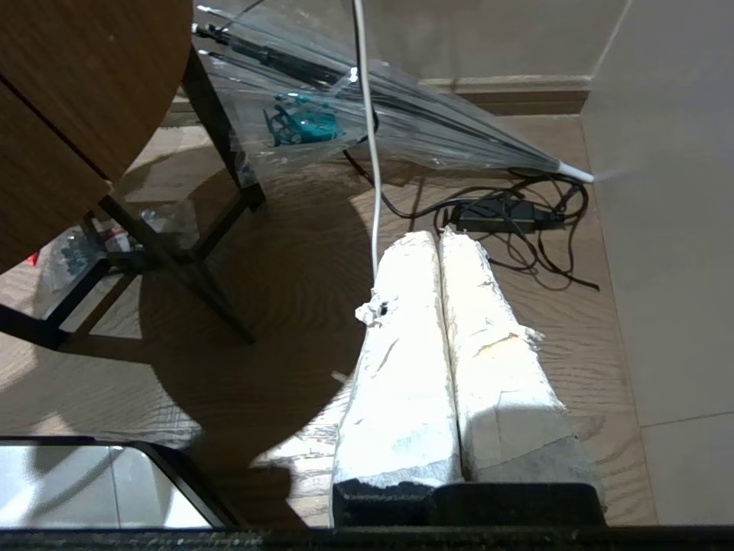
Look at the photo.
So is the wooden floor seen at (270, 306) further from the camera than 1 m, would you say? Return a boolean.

false

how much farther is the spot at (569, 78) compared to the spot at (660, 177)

about 0.187 m

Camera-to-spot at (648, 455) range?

about 0.616 m

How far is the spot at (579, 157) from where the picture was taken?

about 0.784 m

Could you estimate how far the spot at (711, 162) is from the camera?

about 0.471 m

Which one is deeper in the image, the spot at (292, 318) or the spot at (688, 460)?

the spot at (292, 318)

